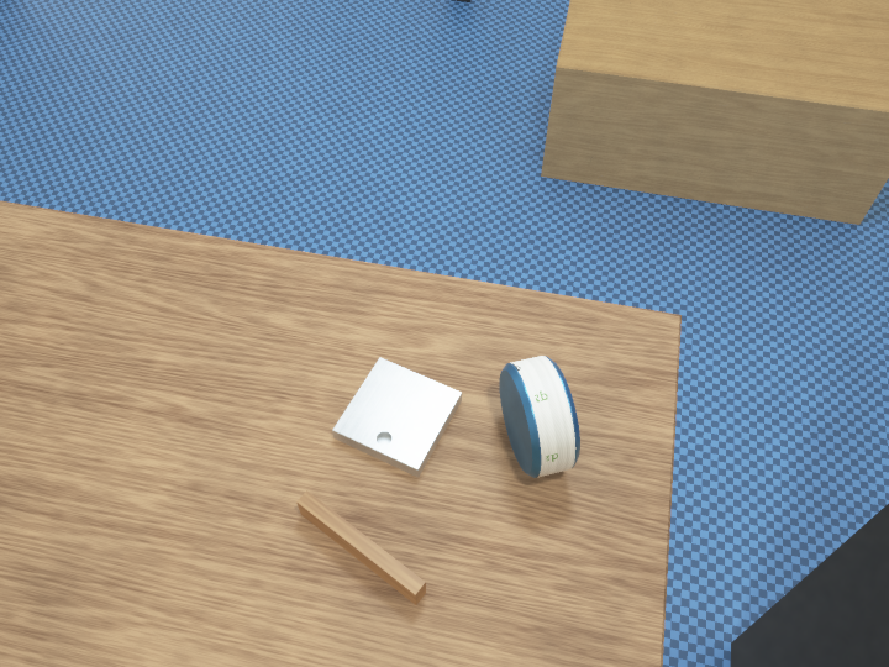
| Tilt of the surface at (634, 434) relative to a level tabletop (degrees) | 0 |
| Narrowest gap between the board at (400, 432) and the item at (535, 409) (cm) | 3 |
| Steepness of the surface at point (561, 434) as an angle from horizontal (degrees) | 48 |
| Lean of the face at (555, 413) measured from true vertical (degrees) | 62 |
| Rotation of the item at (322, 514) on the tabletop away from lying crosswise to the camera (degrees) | 38 |
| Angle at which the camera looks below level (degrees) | 55 |
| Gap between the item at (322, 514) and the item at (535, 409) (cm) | 11 |
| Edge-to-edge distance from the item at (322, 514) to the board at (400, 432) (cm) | 5 |
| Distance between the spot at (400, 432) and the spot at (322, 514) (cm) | 9 |
